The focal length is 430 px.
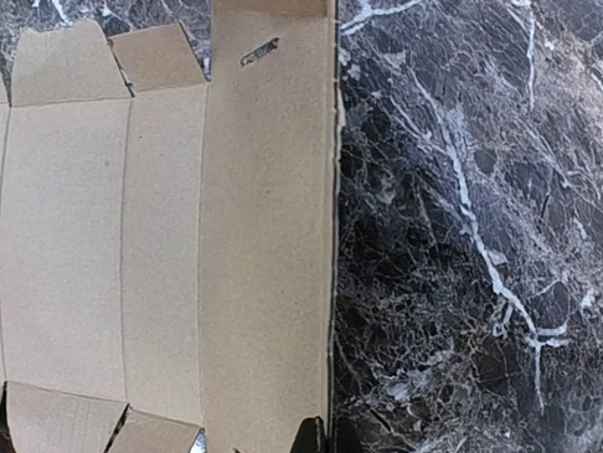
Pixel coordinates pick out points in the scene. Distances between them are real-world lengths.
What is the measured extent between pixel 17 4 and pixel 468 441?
0.44 meters

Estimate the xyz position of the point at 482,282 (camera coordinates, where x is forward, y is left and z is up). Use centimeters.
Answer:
(22.9, -10.4, -3.3)

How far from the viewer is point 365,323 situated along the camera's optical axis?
0.23 meters

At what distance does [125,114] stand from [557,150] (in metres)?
0.27

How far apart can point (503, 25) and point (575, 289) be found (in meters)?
0.19

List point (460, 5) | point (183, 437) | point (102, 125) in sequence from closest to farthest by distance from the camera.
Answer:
1. point (183, 437)
2. point (102, 125)
3. point (460, 5)

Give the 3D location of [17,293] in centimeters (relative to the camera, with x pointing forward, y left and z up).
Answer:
(22.0, 17.5, -4.1)

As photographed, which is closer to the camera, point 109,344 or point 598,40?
point 109,344

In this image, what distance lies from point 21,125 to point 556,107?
0.36m

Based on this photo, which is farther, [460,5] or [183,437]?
[460,5]

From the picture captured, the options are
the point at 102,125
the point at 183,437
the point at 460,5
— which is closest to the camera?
the point at 183,437

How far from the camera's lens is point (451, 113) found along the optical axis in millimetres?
245

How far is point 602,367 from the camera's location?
22.1 centimetres

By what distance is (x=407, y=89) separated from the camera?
24.7cm

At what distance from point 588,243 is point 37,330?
350mm

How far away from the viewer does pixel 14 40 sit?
9.83 inches

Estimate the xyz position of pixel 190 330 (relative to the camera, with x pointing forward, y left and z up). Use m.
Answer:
(0.219, 0.060, -0.056)

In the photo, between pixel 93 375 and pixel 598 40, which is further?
pixel 598 40

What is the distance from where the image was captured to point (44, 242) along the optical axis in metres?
0.23

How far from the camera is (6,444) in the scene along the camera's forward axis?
0.677 feet

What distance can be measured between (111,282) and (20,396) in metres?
0.10

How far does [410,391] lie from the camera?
21.9 cm

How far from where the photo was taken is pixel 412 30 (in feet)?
0.83
